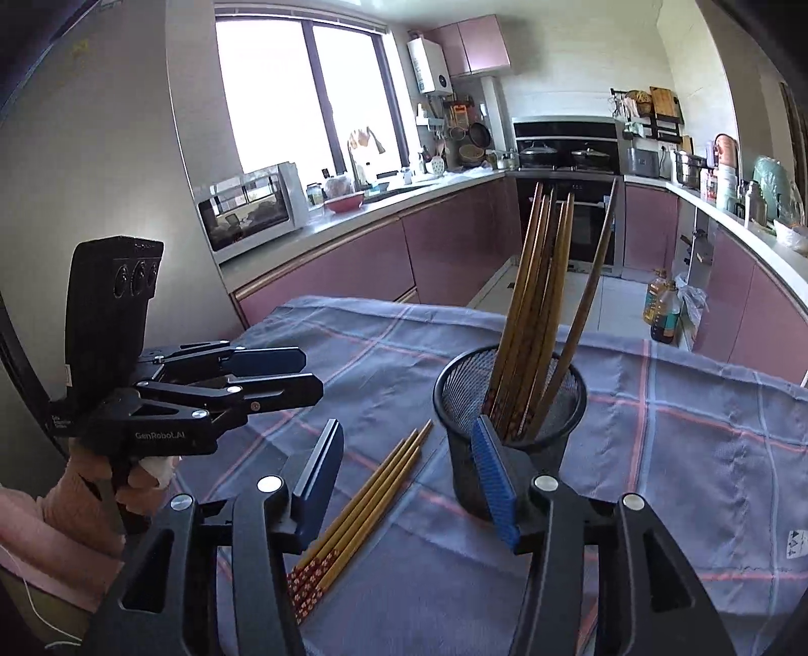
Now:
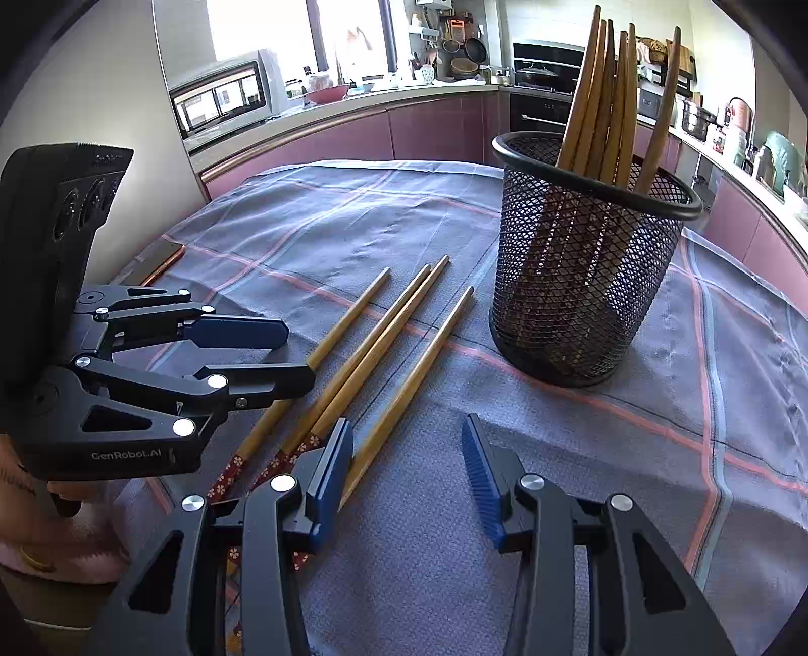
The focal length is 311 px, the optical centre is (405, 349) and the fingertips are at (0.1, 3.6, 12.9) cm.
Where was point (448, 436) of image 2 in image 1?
[415, 552]
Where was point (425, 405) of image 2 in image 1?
[401, 532]
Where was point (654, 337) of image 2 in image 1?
[585, 474]
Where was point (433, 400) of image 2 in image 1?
[407, 530]
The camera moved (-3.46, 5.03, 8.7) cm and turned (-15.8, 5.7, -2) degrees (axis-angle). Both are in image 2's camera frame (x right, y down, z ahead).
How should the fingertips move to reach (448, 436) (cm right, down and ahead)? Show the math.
Match in image 1: (415, 552)
Lens distortion: large, but it mostly cancels out here
Without the rotation = (415, 552) rotated by (15.8, -5.7, 2) degrees = (380, 446)
Parallax in x = 380 - 448 = -68 px
Pixels from centre = 380 - 405 = -25 px
Depth = (focal length * move right - pixels from centre * move ahead) / parallax = (311 * (-3.46) - (-25) * 8.7) / (-68) = (-1076.06 - (-217.5)) / (-68) = -858.56 / (-68) = 12.6 cm
Right of the camera: about 1.8 cm
Down from the camera: about 3.7 cm
From the fingertips = (right, down, depth) - fingertips = (1.8, 3.7, 12.6) - (0.1, 3.6, 12.9) = (1.7, 0.1, -0.3) cm
Would the fingertips close on that exact spot? yes
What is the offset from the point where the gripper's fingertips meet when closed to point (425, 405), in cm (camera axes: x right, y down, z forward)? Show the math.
Match in image 1: (401, 532)
Lens distortion: large, but it mostly cancels out here
Without the rotation = (401, 532) rotated by (15.8, -5.7, 2) degrees = (368, 430)
Parallax in x = 368 - 425 = -57 px
Pixels from centre = 368 - 405 = -37 px
Depth = (focal length * move right - pixels from centre * move ahead) / parallax = (311 * (-3.46) - (-37) * 8.7) / (-57) = (-1076.06 - (-321.9)) / (-57) = -754.16 / (-57) = 13.2 cm
Right of the camera = (x - centre x) * depth / focal length = (425 - 405) * 13.2 / 311 = 0.8 cm
Down from the camera = (y - centre y) * depth / focal length = (405 - 349) * 13.2 / 311 = 2.4 cm
From the fingertips = (right, down, depth) - fingertips = (0.8, 2.4, 13.2) - (0.1, 3.6, 12.9) = (0.7, -1.2, 0.3) cm
Would the fingertips close on that exact spot? maybe
